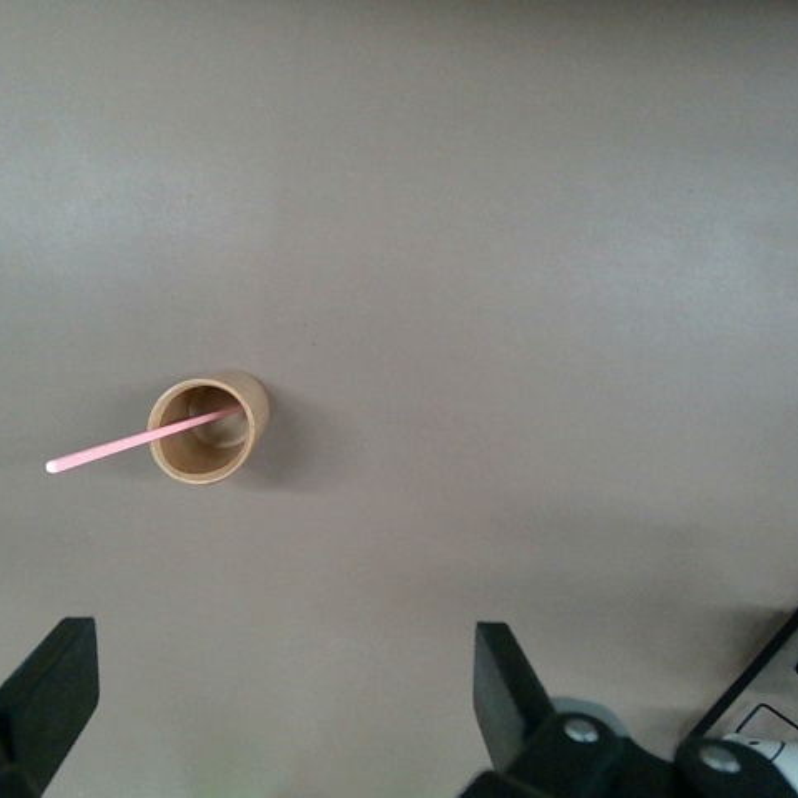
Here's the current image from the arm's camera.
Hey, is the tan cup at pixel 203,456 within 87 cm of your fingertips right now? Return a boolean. true
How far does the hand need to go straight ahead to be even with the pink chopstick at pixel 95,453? Approximately 0.257 m.
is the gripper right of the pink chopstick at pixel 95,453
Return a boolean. true
